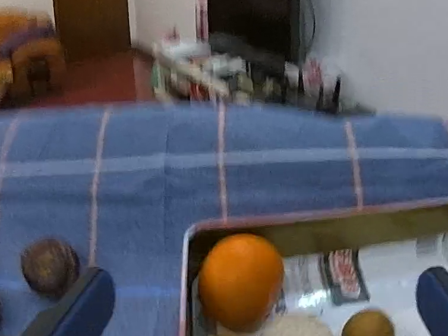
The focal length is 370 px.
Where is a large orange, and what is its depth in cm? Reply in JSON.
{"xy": [243, 273], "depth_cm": 15.3}
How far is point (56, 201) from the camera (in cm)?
22.6
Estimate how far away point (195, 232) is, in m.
0.179
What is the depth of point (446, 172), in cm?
24.1
